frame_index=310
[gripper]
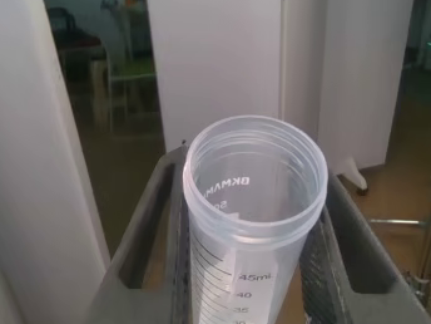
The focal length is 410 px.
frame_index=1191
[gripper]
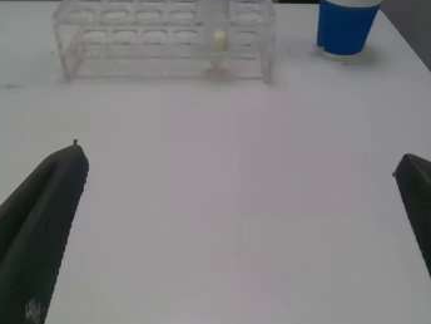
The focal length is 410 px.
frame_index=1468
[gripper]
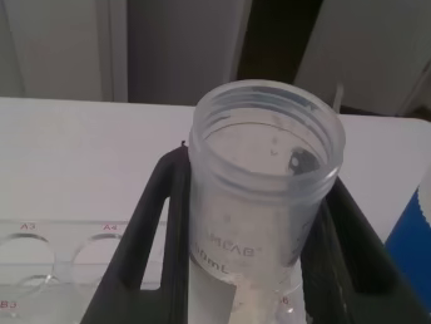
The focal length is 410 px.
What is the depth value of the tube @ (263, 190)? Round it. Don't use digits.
nine centimetres
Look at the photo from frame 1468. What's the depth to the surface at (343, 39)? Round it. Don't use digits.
one hundred thirty-two centimetres
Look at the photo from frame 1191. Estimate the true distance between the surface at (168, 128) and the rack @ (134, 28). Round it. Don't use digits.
thirteen centimetres
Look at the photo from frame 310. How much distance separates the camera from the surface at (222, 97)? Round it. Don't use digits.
one hundred twenty-nine centimetres
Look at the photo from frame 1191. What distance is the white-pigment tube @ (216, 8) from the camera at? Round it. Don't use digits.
forty-four centimetres
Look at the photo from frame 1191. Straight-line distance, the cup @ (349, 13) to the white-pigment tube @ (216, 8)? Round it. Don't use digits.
sixteen centimetres
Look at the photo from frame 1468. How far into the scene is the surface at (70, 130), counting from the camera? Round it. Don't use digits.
thirty-one centimetres
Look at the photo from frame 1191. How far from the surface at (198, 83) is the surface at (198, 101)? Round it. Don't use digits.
four centimetres
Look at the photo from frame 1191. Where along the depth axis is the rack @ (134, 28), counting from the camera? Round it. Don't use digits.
forty-five centimetres
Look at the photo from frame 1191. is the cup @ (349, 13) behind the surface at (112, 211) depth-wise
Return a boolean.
true
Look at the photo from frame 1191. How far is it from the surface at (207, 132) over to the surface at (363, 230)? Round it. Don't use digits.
seventeen centimetres
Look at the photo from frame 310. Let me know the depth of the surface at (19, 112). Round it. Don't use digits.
eighty-one centimetres
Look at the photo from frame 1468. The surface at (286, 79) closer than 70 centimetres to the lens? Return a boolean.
false
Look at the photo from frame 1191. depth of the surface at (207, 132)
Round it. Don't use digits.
forty centimetres
